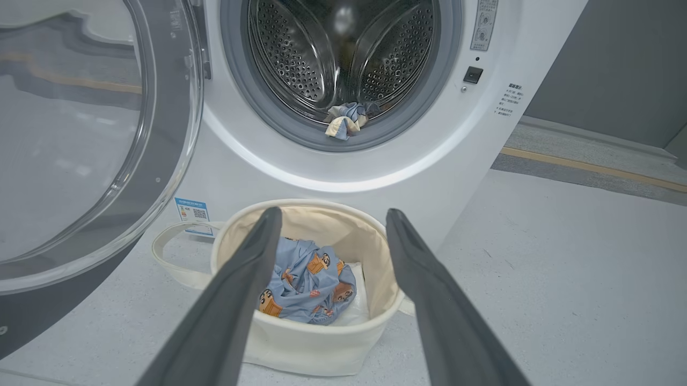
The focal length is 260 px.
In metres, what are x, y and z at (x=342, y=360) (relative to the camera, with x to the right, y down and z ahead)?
(-0.002, 0.263, 0.392)

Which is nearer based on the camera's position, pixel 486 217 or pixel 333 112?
pixel 333 112

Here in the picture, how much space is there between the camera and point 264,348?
38.7 cm

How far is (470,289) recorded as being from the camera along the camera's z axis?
0.661m

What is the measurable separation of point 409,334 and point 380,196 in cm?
30.2

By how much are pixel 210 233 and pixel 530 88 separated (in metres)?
0.667

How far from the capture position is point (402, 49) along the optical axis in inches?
15.97

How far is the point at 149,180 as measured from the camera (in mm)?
271

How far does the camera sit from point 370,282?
495 mm

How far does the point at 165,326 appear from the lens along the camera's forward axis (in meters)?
0.474

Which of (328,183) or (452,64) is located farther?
(328,183)

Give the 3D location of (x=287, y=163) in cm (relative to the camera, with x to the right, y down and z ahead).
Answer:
(-10.5, -4.3, 49.3)

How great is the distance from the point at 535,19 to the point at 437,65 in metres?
0.127

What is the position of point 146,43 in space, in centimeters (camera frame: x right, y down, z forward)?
(-20.8, -15.1, 26.6)

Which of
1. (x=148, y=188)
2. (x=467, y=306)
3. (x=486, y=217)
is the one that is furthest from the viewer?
(x=486, y=217)

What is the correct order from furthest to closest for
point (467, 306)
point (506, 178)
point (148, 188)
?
point (506, 178), point (148, 188), point (467, 306)

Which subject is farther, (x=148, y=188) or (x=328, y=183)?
(x=328, y=183)

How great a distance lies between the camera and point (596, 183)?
123.5 cm

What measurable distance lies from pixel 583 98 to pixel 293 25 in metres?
1.560

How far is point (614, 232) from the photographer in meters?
0.977

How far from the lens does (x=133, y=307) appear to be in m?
0.492

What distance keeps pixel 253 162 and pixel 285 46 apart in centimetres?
20.8

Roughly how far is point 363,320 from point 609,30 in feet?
5.235
